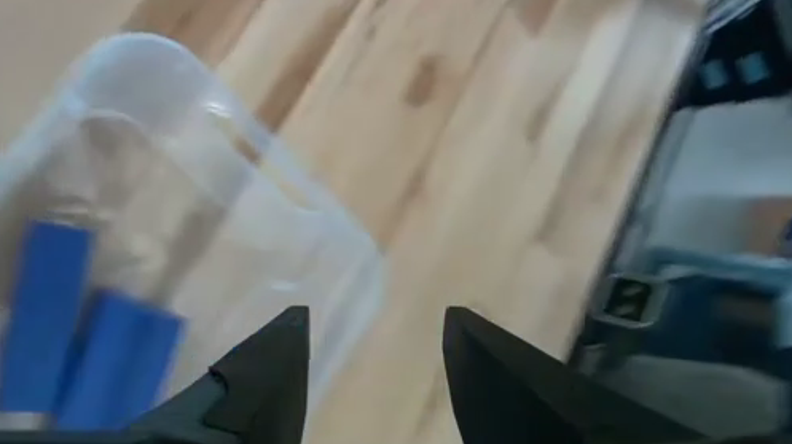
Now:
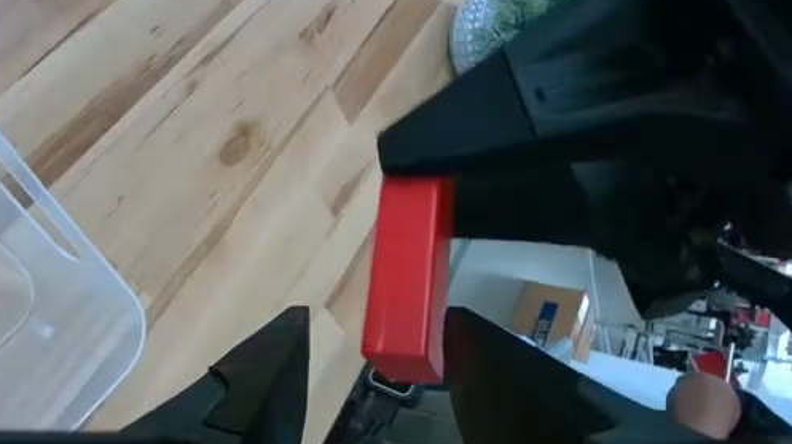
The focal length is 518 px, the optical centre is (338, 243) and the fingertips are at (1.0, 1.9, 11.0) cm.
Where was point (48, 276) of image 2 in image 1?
[284, 231]
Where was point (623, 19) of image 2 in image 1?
out of view
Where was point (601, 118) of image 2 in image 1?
out of view
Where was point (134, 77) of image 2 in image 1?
[318, 34]
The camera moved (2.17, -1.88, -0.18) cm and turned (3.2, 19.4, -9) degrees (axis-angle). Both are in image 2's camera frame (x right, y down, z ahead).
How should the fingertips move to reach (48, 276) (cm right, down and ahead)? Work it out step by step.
In image 1: (284, 231)
Lens distortion: too large to triangulate
Depth by eye ~ 26.1 cm
Right of the camera = (x - centre x) * depth / focal length = (48 - 338) * 26.1 / 518 = -14.6 cm
Down from the camera = (y - centre y) * depth / focal length = (276 - 243) * 26.1 / 518 = 1.7 cm
From the fingertips = (right, down, depth) - fingertips = (-14.6, 1.7, 26.1) - (1.0, 1.9, 11.0) = (-15.6, -0.2, 15.1) cm
If I closed now, would that point be between the fingertips? no
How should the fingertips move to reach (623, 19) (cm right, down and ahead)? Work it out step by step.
In image 1: out of view, so can't triangulate
Depth by eye ~ 12.2 cm
Right of the camera ~ 6.8 cm
Down from the camera ~ -5.4 cm
From the fingertips = (right, down, depth) - fingertips = (6.8, -5.4, 12.2) - (1.0, 1.9, 11.0) = (5.8, -7.3, 1.2) cm
If I closed now, would that point be between the fingertips? no
